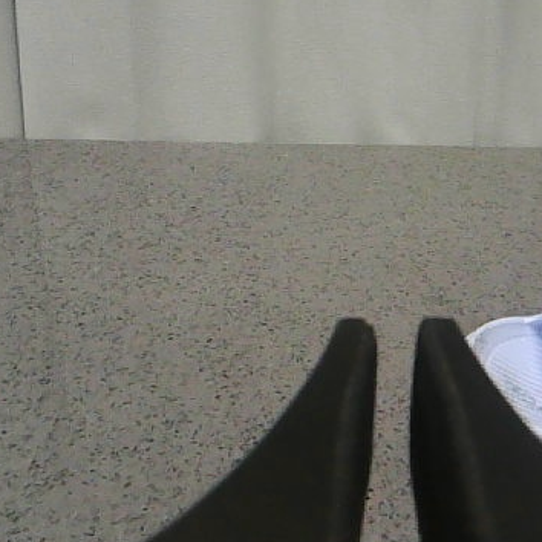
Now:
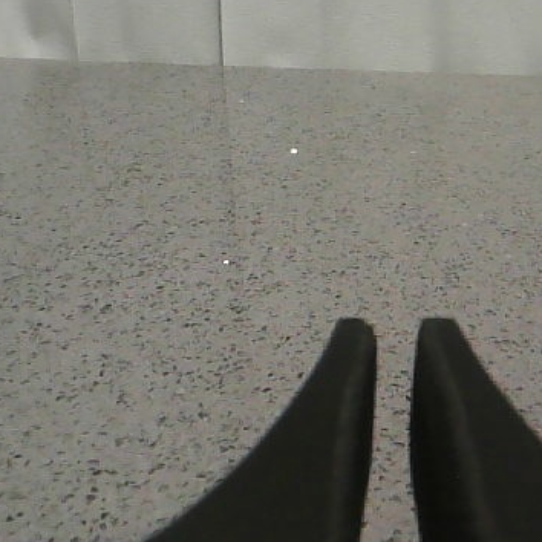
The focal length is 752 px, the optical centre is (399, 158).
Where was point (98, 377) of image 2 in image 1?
out of view
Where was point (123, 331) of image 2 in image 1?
out of view
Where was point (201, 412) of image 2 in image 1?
out of view
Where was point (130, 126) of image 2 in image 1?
out of view
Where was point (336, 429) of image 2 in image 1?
on the gripper
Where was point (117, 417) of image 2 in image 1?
out of view
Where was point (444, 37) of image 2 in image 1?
[267, 108]
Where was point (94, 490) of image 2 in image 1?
out of view
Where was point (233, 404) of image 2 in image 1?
out of view
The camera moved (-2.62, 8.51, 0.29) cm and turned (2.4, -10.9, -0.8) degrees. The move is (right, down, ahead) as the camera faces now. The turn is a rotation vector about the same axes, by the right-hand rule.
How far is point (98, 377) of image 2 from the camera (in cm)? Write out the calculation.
In image 1: out of view, so can't triangulate
Depth ≈ 25.8 cm
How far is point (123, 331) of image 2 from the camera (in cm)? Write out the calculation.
In image 1: out of view, so can't triangulate
Depth ≈ 28.3 cm
